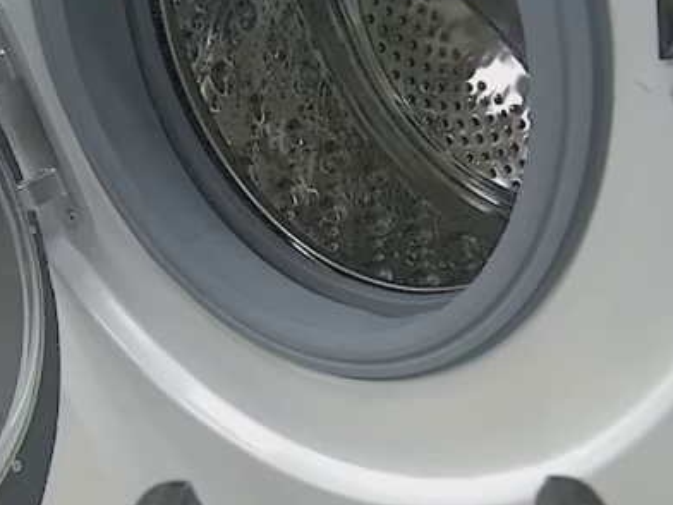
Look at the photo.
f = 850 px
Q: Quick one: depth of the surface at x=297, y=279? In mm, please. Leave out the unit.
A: 549
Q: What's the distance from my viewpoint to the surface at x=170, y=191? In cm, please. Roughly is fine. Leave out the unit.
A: 54
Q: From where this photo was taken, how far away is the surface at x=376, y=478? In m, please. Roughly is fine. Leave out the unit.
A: 0.51
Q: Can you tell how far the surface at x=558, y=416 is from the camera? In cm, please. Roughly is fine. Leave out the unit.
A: 41
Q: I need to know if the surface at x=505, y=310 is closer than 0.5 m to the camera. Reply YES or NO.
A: YES.
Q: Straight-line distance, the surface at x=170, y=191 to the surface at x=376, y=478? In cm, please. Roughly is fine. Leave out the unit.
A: 22
